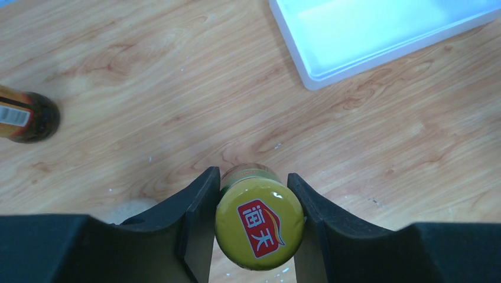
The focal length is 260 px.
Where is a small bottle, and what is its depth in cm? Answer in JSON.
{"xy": [30, 116], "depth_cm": 29.4}
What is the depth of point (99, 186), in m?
0.327
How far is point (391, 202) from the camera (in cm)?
31.3
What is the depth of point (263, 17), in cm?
34.6
